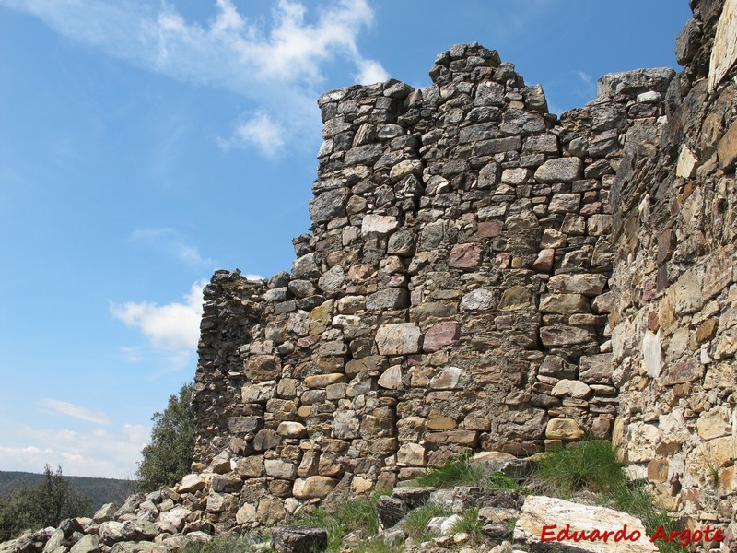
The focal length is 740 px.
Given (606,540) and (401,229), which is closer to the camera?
(606,540)

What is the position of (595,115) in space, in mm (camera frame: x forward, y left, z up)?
(6164, -1896, 1342)

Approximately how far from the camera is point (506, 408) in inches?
229

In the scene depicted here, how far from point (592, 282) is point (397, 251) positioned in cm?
173

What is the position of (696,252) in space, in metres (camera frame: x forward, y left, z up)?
(3.91, -1.74, 0.13)

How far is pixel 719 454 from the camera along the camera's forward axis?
136 inches

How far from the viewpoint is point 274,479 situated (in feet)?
22.1

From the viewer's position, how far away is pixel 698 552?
355cm

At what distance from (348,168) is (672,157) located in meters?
3.45

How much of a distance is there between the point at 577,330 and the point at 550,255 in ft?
2.15

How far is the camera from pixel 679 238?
416cm

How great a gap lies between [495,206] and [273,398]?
2.75m

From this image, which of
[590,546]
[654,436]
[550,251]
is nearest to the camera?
[590,546]

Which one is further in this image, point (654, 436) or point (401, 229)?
point (401, 229)

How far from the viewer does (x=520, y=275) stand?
19.9ft

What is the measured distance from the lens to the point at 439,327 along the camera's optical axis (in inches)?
246

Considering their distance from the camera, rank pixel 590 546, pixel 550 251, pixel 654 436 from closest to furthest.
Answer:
pixel 590 546
pixel 654 436
pixel 550 251

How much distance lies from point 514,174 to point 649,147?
1.49 m

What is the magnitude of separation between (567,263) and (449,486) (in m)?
2.01

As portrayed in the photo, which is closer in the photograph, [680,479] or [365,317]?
[680,479]

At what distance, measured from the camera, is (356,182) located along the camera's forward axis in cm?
712

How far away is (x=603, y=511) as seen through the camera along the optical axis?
13.4 ft

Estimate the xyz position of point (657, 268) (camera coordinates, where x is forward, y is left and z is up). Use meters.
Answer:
(4.56, -1.78, 0.05)
